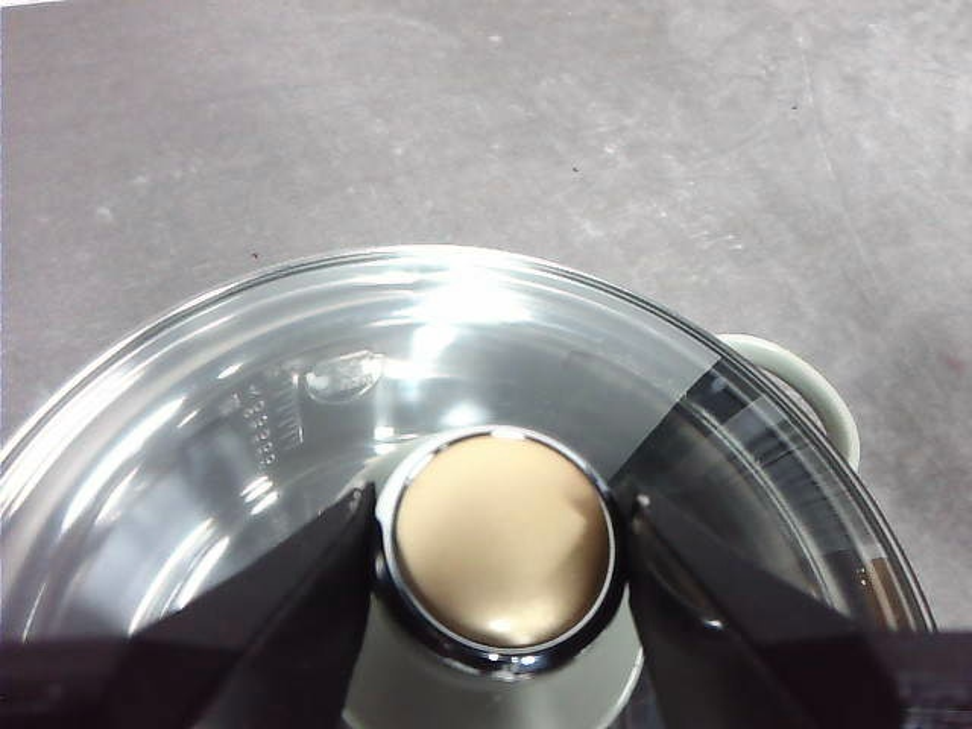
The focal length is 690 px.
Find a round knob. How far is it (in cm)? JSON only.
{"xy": [501, 520], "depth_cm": 11.9}
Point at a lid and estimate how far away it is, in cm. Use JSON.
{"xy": [234, 416], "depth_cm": 21.3}
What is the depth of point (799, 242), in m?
0.482
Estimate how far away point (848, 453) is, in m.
0.228
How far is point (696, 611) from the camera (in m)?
0.096
